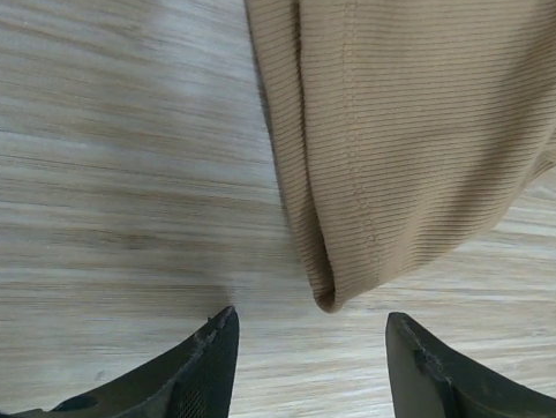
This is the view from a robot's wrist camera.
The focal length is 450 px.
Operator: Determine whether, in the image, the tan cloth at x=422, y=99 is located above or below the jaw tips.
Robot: In the image, the tan cloth at x=422, y=99 is above the jaw tips.
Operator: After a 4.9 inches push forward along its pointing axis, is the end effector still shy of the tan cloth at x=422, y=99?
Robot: no
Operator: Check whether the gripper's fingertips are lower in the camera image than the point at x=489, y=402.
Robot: No.
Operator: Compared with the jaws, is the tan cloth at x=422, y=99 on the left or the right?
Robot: It's right for the tan cloth at x=422, y=99.
